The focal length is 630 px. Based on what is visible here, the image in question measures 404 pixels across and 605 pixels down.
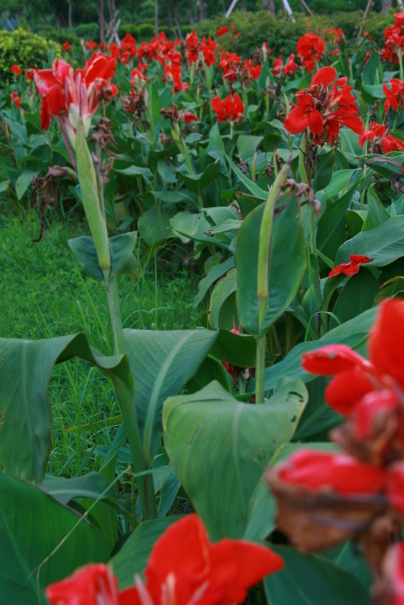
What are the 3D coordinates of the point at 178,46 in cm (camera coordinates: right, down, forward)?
(-34, -375, 937)

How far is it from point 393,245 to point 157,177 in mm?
2394

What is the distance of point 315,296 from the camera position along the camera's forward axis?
175 centimetres

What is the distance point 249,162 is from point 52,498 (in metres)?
2.76

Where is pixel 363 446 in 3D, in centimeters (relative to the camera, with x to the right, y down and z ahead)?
(10, 9, 37)

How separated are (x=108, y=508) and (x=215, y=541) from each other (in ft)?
1.34

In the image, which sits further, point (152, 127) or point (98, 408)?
point (152, 127)

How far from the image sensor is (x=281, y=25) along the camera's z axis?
26.4ft

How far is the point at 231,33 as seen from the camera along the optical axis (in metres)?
8.09

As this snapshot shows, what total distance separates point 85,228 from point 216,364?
309cm

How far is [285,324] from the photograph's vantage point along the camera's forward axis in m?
2.03

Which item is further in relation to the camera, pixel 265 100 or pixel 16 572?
pixel 265 100

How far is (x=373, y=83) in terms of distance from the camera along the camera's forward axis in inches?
196

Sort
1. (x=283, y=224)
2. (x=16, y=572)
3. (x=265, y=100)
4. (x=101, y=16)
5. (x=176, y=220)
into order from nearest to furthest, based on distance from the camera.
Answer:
(x=16, y=572) → (x=283, y=224) → (x=176, y=220) → (x=265, y=100) → (x=101, y=16)

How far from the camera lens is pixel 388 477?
14.0 inches

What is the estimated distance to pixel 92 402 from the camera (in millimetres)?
2072

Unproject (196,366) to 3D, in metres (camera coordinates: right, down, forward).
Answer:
(-0.01, 0.12, 1.18)

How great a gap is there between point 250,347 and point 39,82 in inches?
26.4

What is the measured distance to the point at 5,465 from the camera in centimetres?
99

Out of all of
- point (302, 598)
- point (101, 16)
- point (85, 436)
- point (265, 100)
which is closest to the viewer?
point (302, 598)

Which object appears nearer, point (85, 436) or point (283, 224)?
point (283, 224)

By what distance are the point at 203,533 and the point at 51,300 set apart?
8.77 ft

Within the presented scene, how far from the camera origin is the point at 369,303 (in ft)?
5.73
